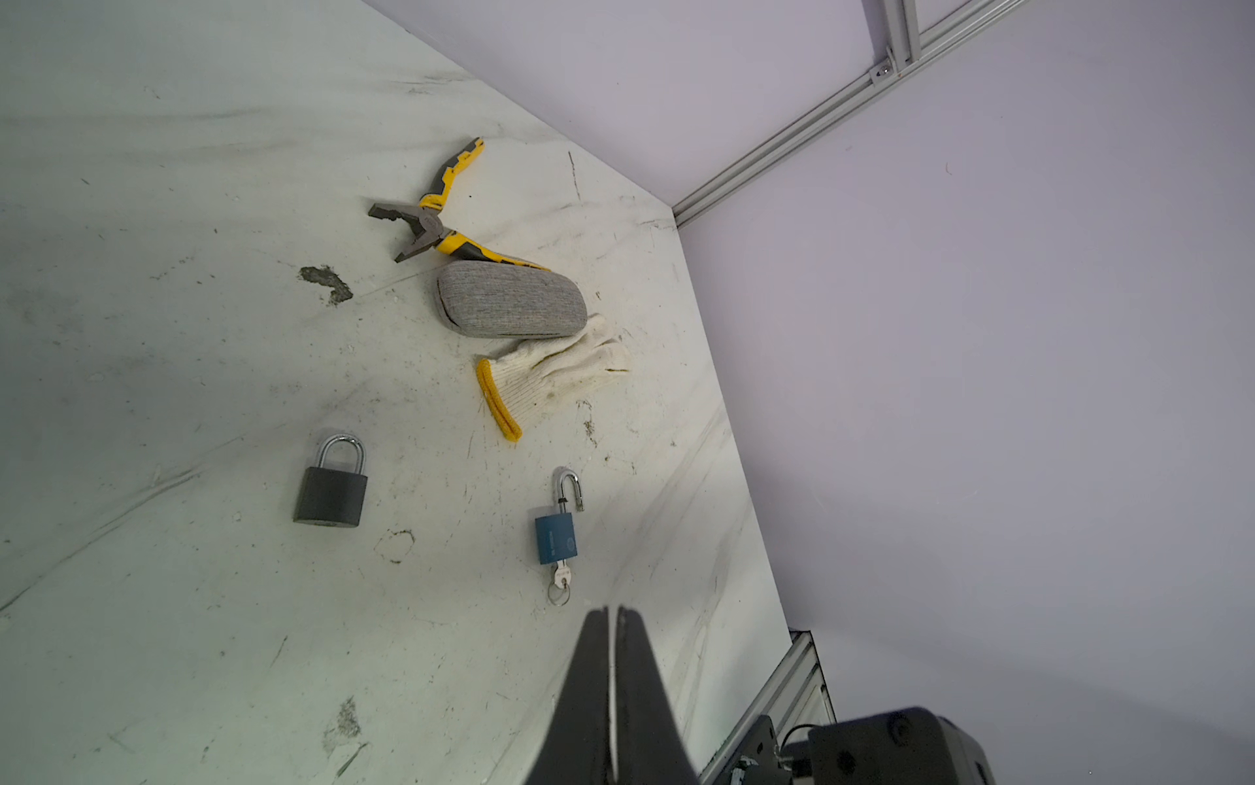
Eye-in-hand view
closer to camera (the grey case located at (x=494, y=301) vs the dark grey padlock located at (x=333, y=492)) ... The dark grey padlock.
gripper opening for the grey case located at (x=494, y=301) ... 0.06 m.
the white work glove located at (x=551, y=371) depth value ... 0.41 m.
